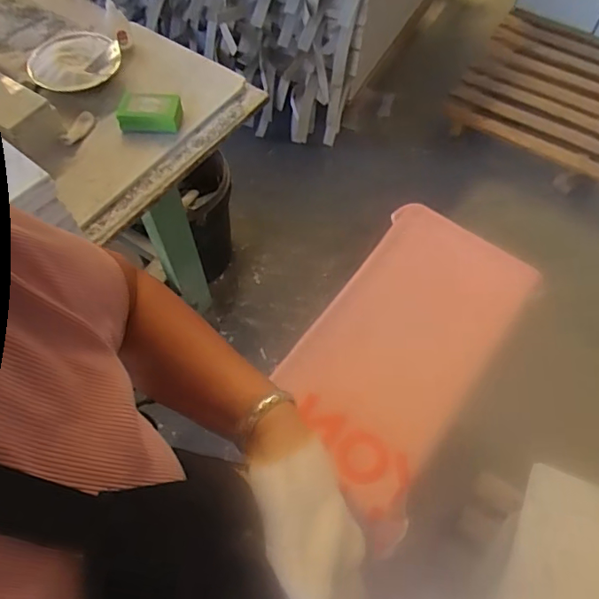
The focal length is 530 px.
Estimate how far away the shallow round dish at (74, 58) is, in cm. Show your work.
Opposite edges: (26, 69), (121, 55)
True size ≈ 15.7 cm
Size in the image = √((121 − 26)² + (69 − 55)²) = 96 px
Distance = focal length × true size / size in the image = 530 × 15.7 / 96 = 86.7 cm
